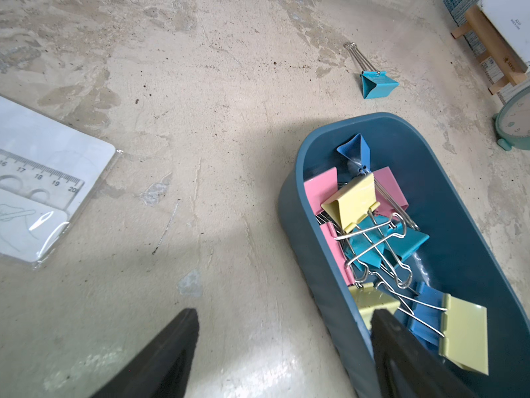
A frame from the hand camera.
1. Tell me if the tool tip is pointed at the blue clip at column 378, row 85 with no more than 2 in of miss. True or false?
false
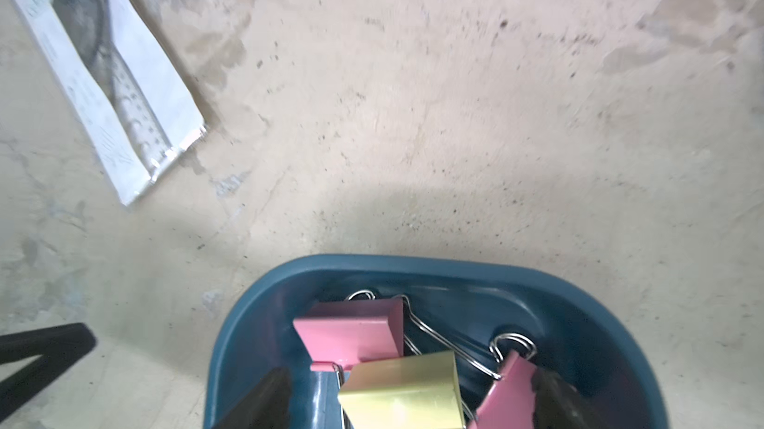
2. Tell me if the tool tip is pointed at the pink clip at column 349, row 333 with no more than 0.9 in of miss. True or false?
false
